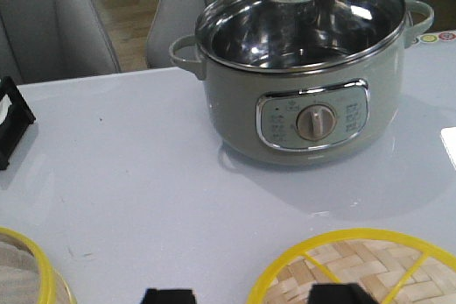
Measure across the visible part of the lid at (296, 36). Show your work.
Actual size ≈ 22.2 cm
Endpoints: (196, 36), (397, 36)
Size in the image = 397 − 196 = 201 px
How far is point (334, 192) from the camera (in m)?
0.502
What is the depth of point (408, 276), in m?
0.378
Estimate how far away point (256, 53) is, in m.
0.570
